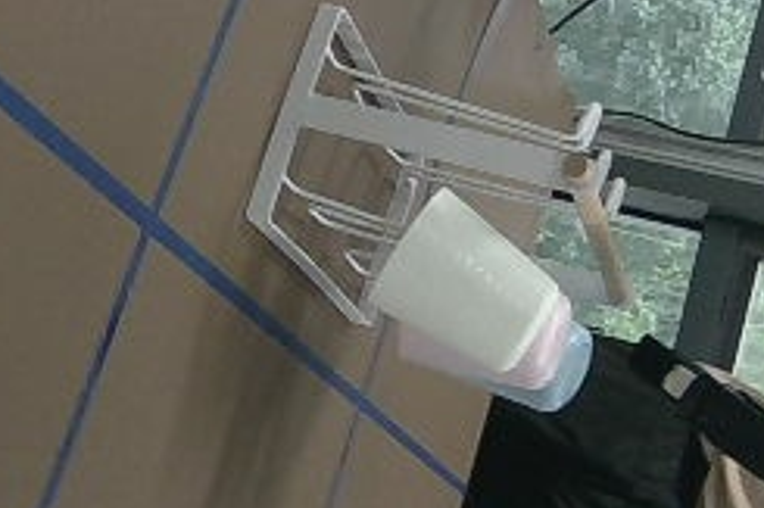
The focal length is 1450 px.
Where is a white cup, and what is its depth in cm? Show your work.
Pixel: (459, 285)
Edges: (399, 238), (531, 337)
Size in pixels = √((531 - 399)² + (337 - 238)²) = 165 px
Actual size ≈ 8.5 cm
Depth = focal length · actual size / size in pixels = 1450 · 8.5 / 165 = 74.7 cm
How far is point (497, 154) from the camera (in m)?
0.755
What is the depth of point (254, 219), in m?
0.786
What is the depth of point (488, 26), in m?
1.137
